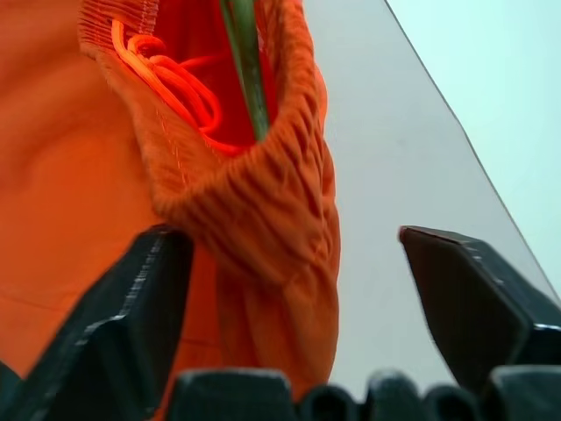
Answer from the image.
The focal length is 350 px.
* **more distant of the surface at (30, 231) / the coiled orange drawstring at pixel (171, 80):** the surface at (30, 231)
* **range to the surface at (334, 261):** 11 centimeters
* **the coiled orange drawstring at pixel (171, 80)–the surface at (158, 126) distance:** 5 centimeters
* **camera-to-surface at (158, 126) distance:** 10 centimeters
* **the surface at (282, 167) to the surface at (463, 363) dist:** 6 centimeters
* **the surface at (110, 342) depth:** 6 centimeters
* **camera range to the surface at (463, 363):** 8 centimeters
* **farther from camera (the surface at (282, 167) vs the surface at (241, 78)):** the surface at (241, 78)
